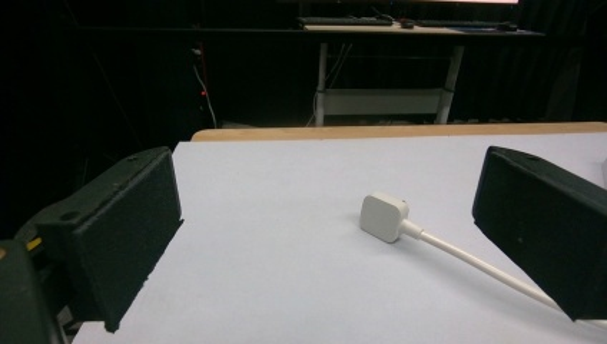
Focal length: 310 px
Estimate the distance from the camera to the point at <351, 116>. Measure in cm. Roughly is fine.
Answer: Approximately 202 centimetres
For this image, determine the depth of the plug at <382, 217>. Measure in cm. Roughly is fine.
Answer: Approximately 27 centimetres
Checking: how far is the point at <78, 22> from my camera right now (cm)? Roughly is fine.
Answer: Approximately 109 centimetres
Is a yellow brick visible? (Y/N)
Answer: N
